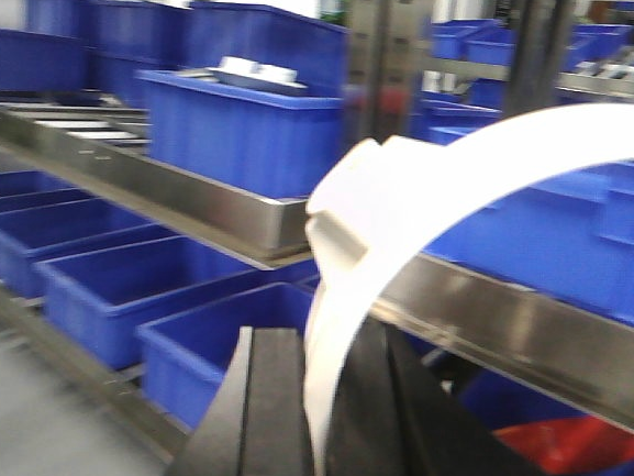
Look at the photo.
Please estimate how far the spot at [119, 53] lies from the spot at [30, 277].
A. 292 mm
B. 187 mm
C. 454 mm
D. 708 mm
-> D.
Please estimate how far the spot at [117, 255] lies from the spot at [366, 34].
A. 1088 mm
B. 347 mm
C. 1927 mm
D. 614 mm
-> A.
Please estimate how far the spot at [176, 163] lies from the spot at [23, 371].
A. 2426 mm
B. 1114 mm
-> B.
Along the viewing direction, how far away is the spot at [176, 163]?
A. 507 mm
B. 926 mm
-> B.
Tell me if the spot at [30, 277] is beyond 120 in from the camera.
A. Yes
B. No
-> B.
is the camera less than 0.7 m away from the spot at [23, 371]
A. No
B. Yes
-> A.
